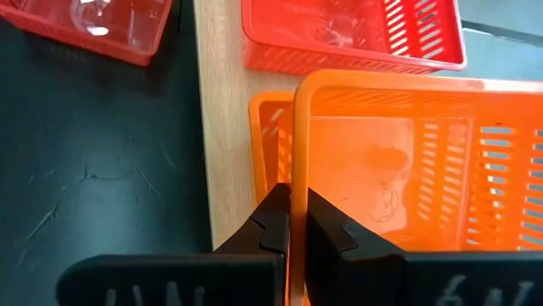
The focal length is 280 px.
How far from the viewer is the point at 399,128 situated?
0.582ft

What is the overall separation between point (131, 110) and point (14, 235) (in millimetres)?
153

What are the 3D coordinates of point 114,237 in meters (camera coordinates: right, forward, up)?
(-0.154, 0.273, -0.084)

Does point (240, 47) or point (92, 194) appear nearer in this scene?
point (240, 47)

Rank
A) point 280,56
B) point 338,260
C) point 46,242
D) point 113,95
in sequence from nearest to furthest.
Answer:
point 338,260 → point 280,56 → point 46,242 → point 113,95

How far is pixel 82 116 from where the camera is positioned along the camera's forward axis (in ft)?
0.92

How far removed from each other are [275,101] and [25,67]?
0.27m

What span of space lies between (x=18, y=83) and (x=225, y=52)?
0.23m

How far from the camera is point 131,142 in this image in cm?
29.2

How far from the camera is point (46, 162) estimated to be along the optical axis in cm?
26.5

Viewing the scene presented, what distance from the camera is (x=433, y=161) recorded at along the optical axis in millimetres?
183

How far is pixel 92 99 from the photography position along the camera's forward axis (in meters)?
0.29

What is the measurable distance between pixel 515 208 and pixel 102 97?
0.36 metres

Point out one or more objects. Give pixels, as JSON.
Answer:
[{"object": "orange basket", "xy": [265, 144]}]

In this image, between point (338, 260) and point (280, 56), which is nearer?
point (338, 260)

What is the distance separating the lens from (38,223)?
0.26 m

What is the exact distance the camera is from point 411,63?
0.21 metres

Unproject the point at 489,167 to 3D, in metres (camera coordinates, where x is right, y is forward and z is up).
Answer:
(0.145, 0.181, -0.010)
